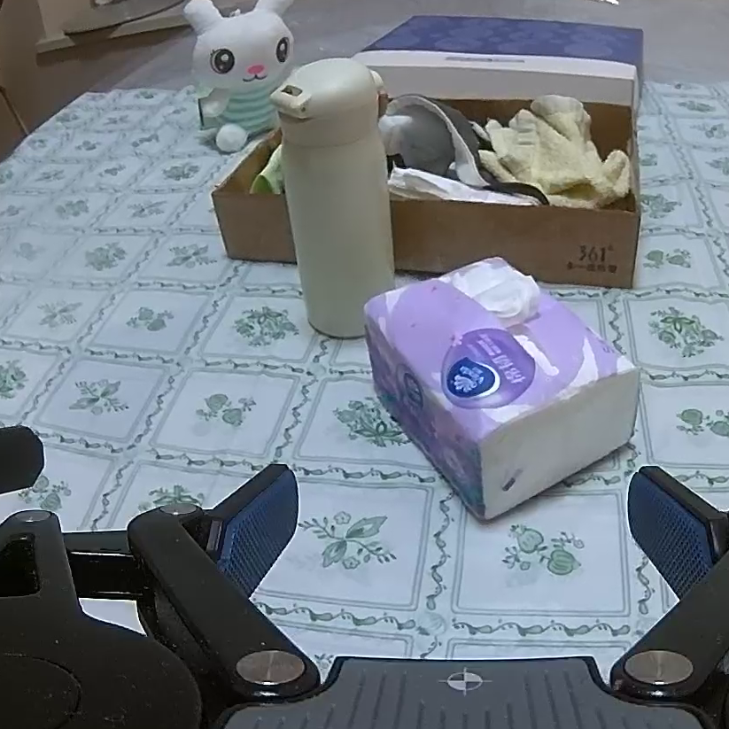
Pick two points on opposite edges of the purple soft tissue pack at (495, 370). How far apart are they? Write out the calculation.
Actual size ≈ 13.9 cm
Opposite edges: (421, 282), (579, 470)
Size in pixels = √((579 − 421)² + (470 − 282)²) = 246 px
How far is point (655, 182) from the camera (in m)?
0.604
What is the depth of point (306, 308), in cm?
47.1
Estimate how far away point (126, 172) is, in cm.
69.2
